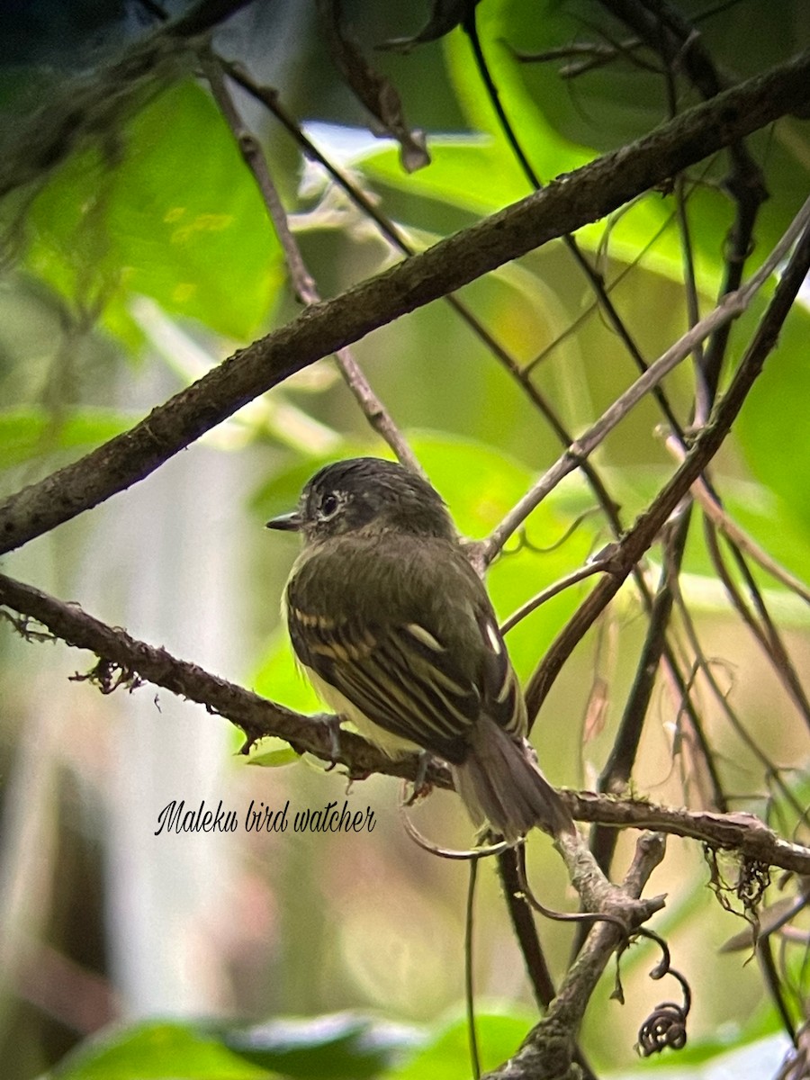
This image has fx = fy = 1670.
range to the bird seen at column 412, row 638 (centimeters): 43
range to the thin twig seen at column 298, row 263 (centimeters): 47
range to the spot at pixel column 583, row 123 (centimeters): 44
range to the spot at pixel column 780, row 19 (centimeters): 40
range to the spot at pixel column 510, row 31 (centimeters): 43
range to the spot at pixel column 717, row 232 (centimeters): 46
